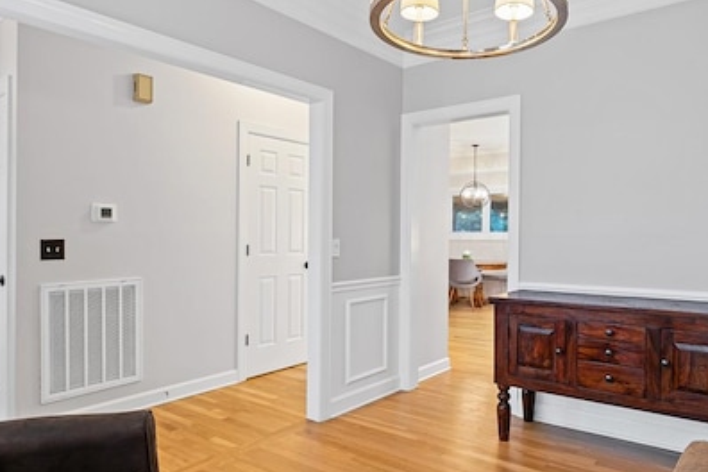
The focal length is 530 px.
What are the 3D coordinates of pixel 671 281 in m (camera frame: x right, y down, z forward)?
(1.71, 0.25, 2.62)

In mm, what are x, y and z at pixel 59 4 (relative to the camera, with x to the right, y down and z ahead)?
(-1111, -894, 2206)

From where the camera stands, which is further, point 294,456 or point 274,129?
point 274,129

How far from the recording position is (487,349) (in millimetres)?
5168

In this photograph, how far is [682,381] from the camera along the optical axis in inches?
86.9

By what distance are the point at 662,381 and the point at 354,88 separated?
251 cm

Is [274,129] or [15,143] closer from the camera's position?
[15,143]

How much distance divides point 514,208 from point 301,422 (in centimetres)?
187

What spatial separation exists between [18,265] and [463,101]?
280 cm

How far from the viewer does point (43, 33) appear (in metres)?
3.23

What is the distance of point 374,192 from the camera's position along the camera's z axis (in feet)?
12.1

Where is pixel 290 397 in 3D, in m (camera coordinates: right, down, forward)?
(-0.42, 1.14, 3.80)

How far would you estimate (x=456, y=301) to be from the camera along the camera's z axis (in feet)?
28.1

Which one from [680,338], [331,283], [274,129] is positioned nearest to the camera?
[680,338]

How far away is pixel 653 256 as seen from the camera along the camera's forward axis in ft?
8.79

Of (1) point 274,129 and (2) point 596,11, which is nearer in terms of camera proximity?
(2) point 596,11

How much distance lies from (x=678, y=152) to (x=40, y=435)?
2.95 metres

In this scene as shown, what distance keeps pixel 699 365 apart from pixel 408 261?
81.2 inches

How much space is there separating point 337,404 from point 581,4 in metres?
2.85

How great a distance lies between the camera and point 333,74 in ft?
11.1

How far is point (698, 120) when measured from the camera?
2.53 m

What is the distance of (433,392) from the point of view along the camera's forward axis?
3811 millimetres

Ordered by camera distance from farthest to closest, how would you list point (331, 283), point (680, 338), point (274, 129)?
point (274, 129), point (331, 283), point (680, 338)
